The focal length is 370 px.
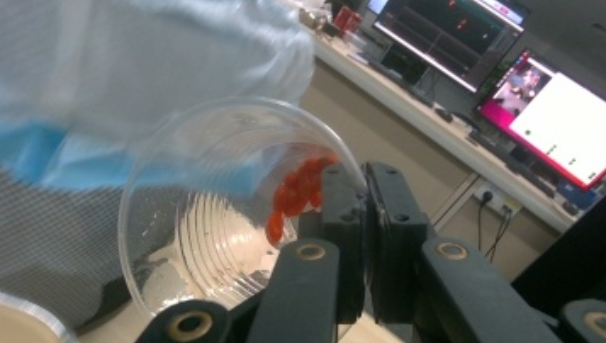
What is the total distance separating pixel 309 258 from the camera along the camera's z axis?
2.71 inches

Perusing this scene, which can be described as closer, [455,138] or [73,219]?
[73,219]

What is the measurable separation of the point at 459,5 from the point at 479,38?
0.159 m

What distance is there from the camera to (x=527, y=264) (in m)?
1.368

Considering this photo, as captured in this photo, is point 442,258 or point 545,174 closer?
point 442,258

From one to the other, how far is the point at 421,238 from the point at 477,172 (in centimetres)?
139.8

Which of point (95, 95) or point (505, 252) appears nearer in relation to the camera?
point (95, 95)

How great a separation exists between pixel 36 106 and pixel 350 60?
132.8cm

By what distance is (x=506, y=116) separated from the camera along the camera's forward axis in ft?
5.074

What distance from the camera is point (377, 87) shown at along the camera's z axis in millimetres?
1369

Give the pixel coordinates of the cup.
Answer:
(219, 209)

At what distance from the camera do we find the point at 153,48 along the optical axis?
0.147 meters

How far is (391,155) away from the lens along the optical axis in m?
1.444

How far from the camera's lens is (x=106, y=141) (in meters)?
0.164

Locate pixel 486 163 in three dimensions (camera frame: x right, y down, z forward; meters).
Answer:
(0.670, -0.028, 1.307)

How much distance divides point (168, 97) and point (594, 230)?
123.3 cm

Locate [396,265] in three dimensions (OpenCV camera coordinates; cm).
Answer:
(1.9, 2.0, 7.6)

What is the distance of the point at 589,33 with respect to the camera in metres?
2.236
